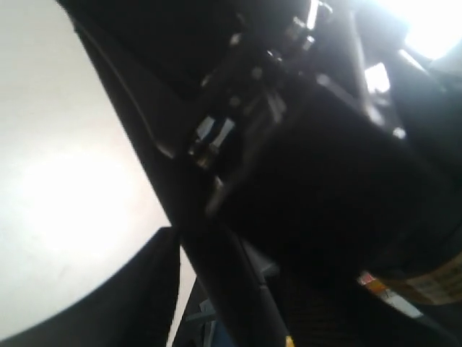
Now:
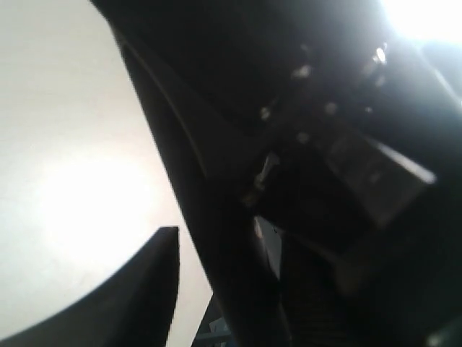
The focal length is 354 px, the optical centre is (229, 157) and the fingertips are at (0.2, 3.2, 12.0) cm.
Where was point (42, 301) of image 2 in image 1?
[24, 296]
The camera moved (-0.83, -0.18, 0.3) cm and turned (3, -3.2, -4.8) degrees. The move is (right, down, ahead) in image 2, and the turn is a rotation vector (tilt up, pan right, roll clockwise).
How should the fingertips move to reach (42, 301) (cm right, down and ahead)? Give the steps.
In image 1: (24, 296)
Lens distortion: small
Without the rotation = (24, 296) rotated by (-3, 3.2, 4.8) degrees = (34, 296)
Shift in x = 34 - 42 = -8 px, too small to triangulate
Estimated depth ~ 30.4 cm
Right of the camera ~ -15.8 cm
Down from the camera ~ 12.1 cm
Offset = (right, down, depth) - fingertips = (-15.8, 12.1, 30.4) - (0.2, 3.2, 12.0) = (-16.0, 8.9, 18.4) cm
Between the fingers? no
